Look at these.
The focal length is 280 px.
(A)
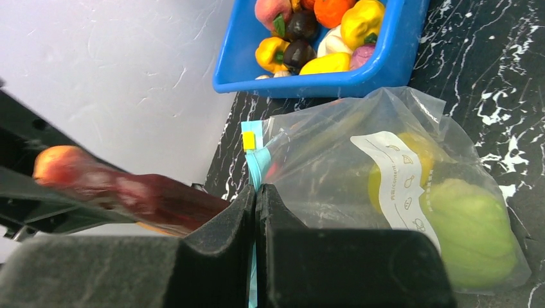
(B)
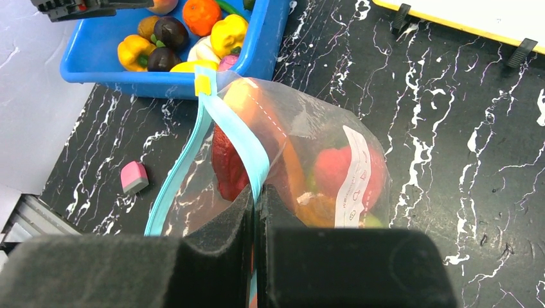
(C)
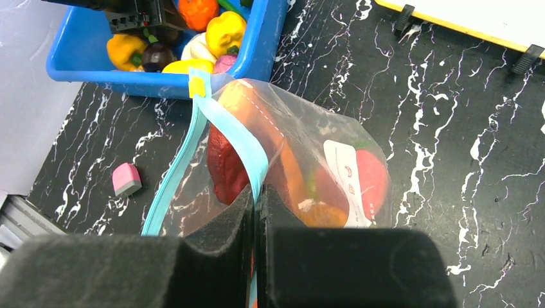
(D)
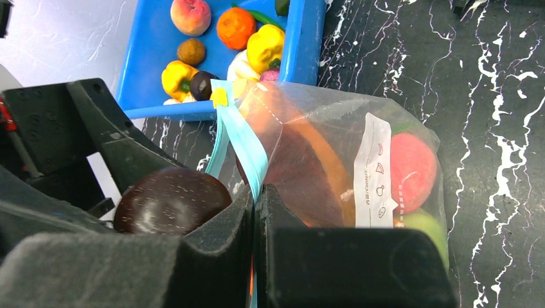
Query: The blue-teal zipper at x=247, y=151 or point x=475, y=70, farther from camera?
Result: point x=475, y=70
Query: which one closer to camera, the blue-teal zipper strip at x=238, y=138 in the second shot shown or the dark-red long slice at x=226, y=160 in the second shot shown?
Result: the blue-teal zipper strip
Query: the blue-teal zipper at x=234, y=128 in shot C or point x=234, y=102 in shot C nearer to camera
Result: the blue-teal zipper at x=234, y=128 in shot C
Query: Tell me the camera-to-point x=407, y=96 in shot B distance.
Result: 37 cm
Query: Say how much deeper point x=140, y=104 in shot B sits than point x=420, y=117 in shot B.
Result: 21 cm
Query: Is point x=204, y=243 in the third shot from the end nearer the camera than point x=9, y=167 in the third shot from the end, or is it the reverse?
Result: point x=204, y=243 in the third shot from the end
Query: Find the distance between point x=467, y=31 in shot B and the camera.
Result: 34 cm
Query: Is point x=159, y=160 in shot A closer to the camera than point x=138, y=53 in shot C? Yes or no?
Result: no
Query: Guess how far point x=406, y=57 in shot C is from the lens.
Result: 38 cm
